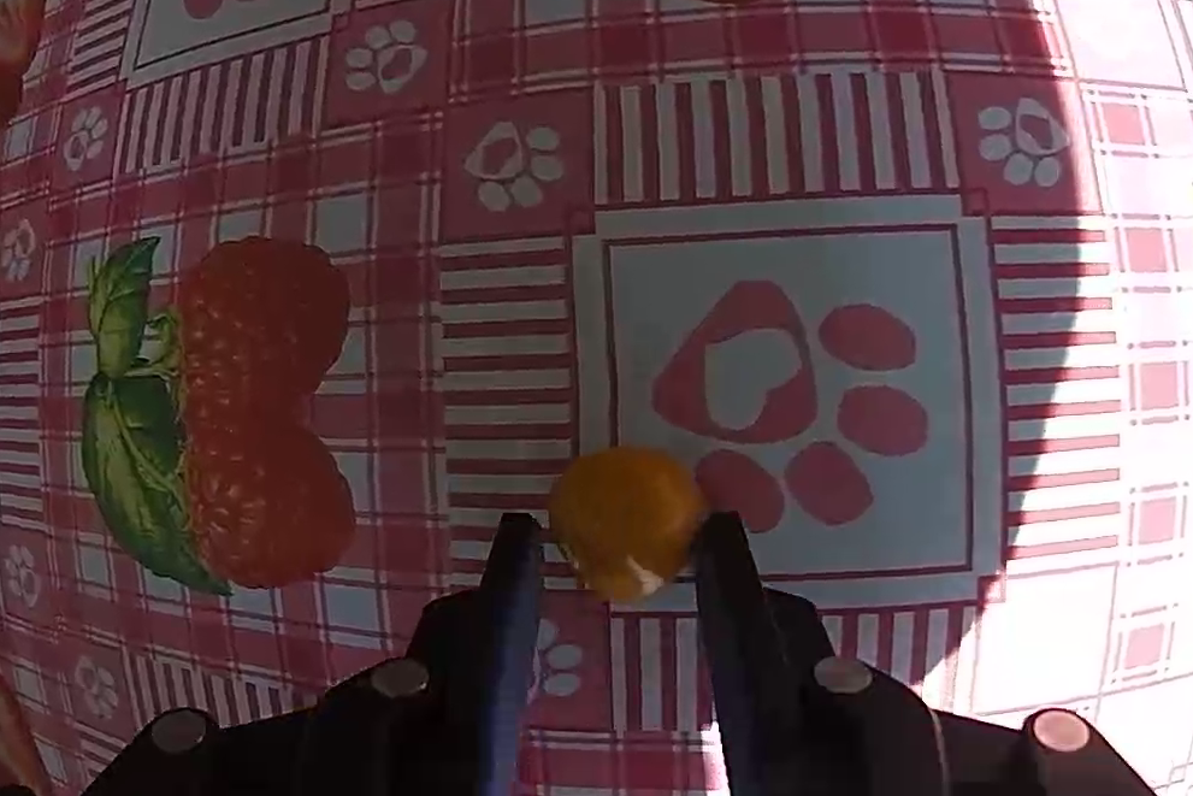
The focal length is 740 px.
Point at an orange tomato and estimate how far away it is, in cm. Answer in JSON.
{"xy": [622, 509], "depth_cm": 11.4}
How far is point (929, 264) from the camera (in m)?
0.12
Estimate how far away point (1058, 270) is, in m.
0.12
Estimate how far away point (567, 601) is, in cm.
13.0
